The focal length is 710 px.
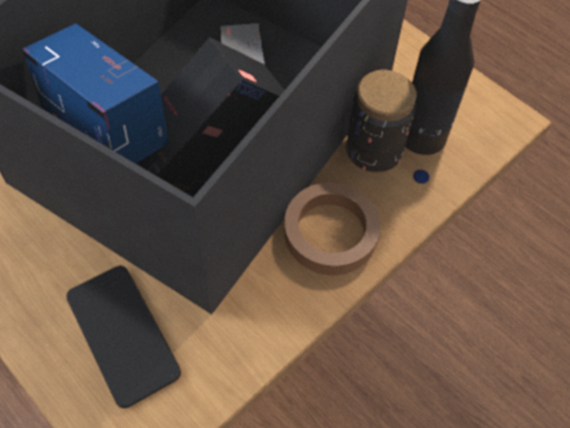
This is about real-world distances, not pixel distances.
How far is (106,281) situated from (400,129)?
1.181 feet

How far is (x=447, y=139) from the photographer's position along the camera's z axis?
34.79 inches

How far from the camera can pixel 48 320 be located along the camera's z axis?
2.458 ft

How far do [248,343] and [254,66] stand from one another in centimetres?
29.2

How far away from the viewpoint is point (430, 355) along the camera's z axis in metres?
1.502

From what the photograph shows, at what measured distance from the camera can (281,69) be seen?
3.058 feet

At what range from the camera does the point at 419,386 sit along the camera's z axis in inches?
57.83

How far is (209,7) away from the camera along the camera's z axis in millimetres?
988

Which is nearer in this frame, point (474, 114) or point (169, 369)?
point (169, 369)

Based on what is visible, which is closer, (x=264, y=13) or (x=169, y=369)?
(x=169, y=369)

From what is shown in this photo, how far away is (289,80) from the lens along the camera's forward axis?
0.923 m

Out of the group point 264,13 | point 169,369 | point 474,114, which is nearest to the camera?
point 169,369

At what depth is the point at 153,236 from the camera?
0.677m

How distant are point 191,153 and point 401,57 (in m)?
0.369

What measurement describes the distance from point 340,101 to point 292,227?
5.90 inches

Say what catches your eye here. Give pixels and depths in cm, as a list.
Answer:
- bottle [444, 72]: 74.7 cm
- box [97, 93]: 64.9 cm
- phone [123, 336]: 73.4 cm
- jar [381, 120]: 77.2 cm

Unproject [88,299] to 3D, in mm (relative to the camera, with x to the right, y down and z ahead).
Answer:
(-208, 90, 753)

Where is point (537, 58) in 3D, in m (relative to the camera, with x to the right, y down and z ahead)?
(0.693, -0.425, 1.942)
